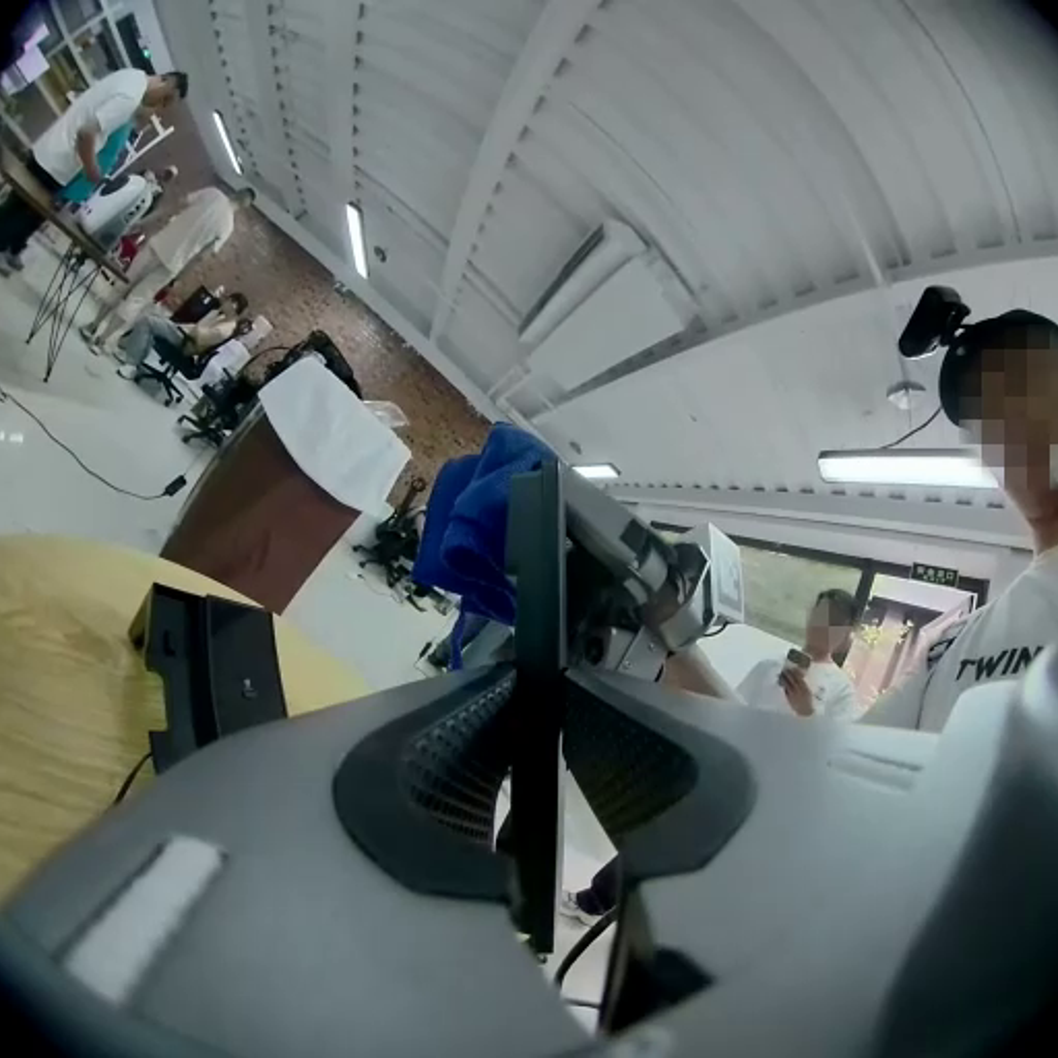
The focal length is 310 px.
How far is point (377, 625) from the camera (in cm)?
238.0
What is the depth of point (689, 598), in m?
0.173
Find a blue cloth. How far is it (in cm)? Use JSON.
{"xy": [461, 548], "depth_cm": 13.3}
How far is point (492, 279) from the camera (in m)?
2.528
